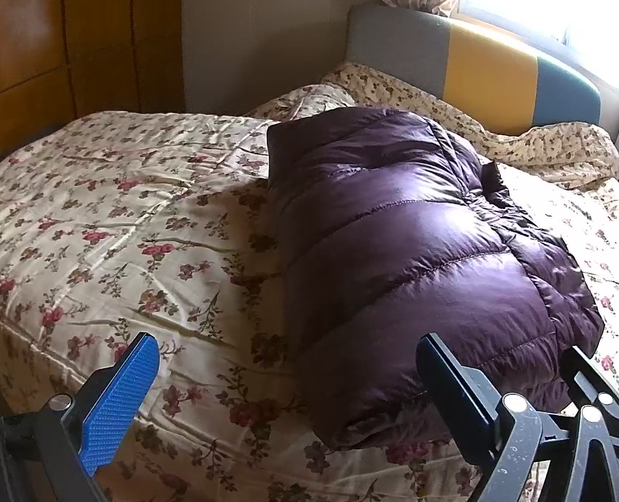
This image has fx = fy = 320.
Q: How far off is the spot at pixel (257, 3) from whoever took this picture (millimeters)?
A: 1183 millimeters
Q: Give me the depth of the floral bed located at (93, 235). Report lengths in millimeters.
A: 295 millimeters
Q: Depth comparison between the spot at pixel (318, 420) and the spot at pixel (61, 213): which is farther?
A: the spot at pixel (61, 213)
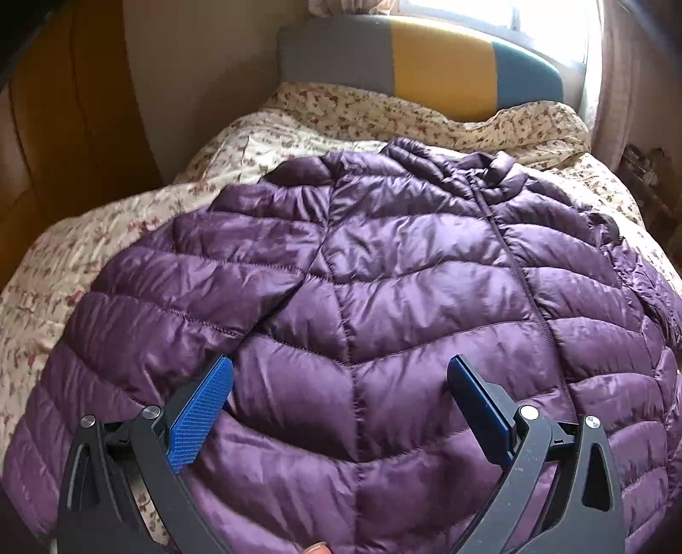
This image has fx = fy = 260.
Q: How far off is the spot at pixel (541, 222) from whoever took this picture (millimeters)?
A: 216 millimeters
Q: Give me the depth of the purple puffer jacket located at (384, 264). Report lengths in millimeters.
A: 174 millimeters
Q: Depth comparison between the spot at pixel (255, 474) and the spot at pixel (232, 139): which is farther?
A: the spot at pixel (232, 139)
